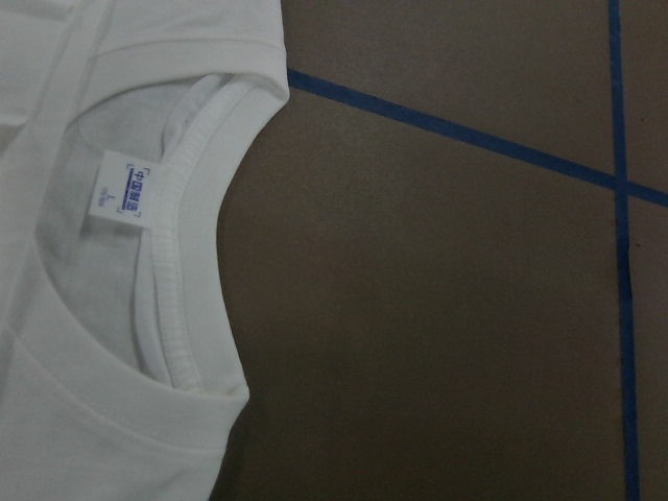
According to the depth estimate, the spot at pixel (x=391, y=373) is 22.8 centimeters from the camera.
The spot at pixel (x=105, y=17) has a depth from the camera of 22.4 centimeters.
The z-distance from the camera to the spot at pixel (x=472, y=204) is 26.9 centimeters.
